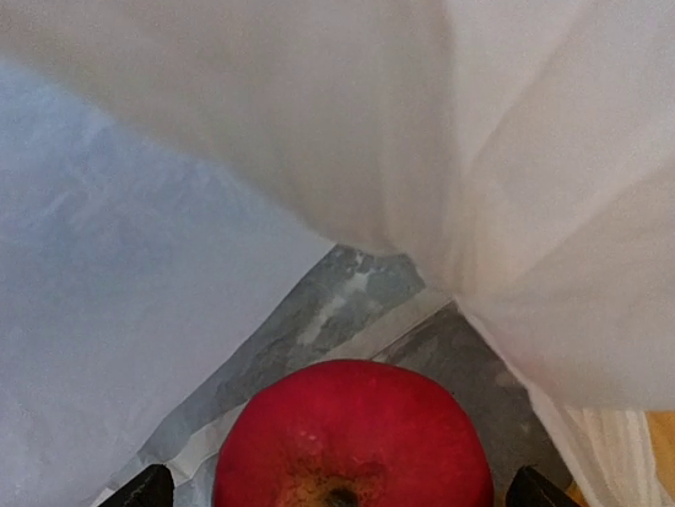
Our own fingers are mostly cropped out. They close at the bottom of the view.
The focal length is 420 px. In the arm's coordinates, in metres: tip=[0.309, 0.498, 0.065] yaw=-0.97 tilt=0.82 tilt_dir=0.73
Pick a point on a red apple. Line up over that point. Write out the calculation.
Red apple: at (355, 472)
Where the gripper would land: (341, 495)
Offset right in the image ≈ 0.005 m
Offset up in the image ≈ 0.007 m
Image right, in the arm's axes = (cos(yaw), sin(yaw)) = (cos(-0.97), sin(-0.97)) = (0.565, -0.825)
Image up, in the arm's axes = (-sin(yaw), cos(yaw)) = (0.825, 0.565)
Move = offset right * image right + offset up * image up = 0.005 * (0.565, -0.825) + 0.007 * (0.825, 0.565) = (0.009, 0.000) m
Goal = tip + move = (0.309, 0.498) + (0.009, 0.000) = (0.318, 0.498) m
Distance to move = sqrt(0.009^2 + 0.000^2) = 0.009 m
Lined up before the move (within 0.02 m)? 0.009 < 0.02, so yes
